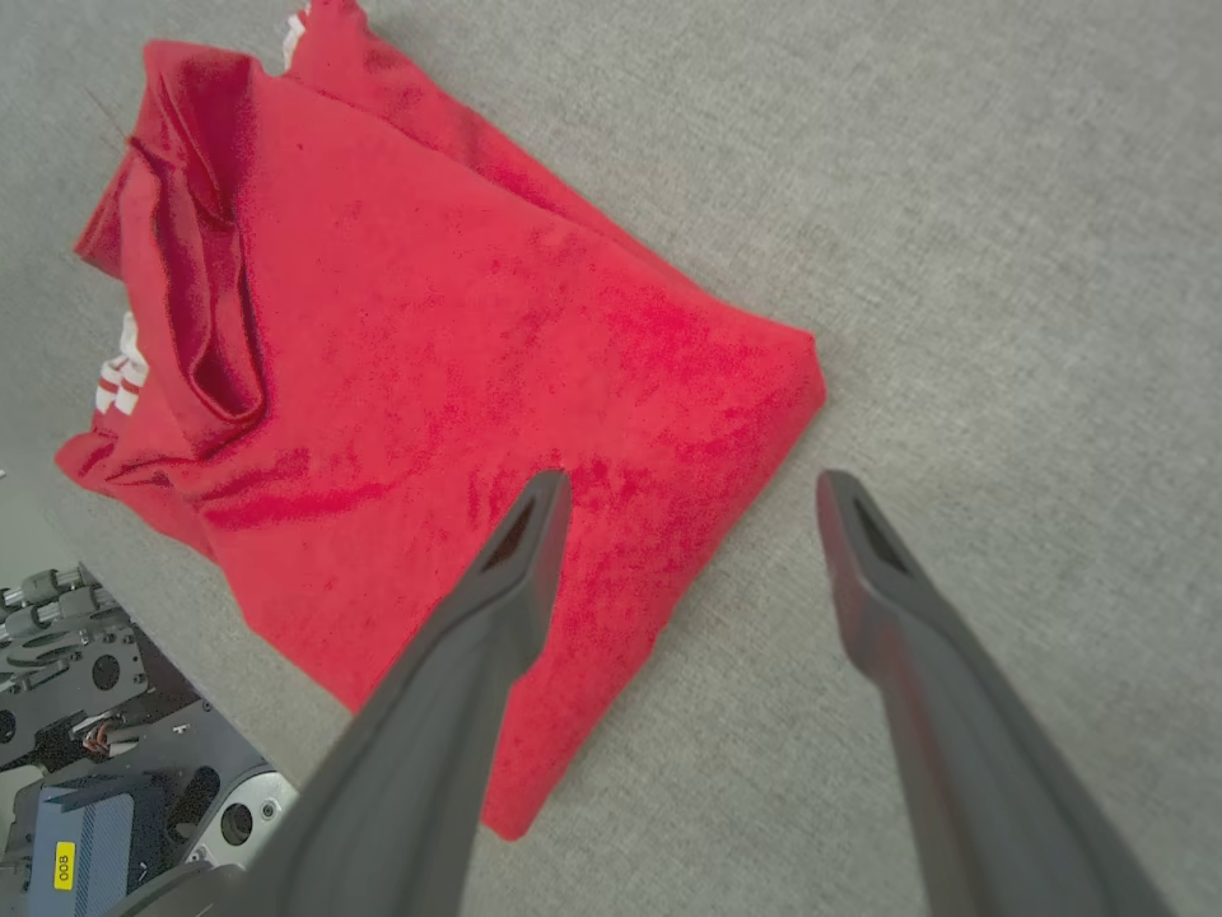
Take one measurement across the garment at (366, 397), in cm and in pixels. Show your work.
Real size ~ 15.4 cm
Opposite edges: (229, 585), (538, 163)
Size in the image = sqrt((538 - 229)**2 + (585 - 163)**2) = 523 px
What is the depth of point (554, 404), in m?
0.165
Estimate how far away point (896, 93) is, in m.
0.187
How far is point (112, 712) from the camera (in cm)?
44.0
